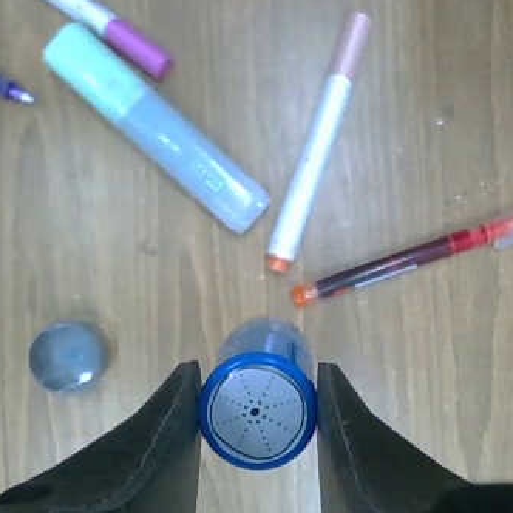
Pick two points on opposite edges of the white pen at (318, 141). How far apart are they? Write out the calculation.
True size ≈ 12.3 cm
Edges: (274, 271), (362, 14)
Size in the image = sqrt((362 - 274)^2 + (271 - 14)^2) = 272 px
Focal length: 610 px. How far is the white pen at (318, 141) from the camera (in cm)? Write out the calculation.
Depth = focal length * true size / size in the image = 610 * 12.3 / 272 = 27.6 cm
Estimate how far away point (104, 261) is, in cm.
28.2
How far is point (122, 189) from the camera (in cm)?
28.1
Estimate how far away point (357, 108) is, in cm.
28.4
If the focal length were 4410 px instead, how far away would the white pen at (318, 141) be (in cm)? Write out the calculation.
Depth = focal length * true size / size in the image = 4410 * 12.3 / 272 = 199.4 cm
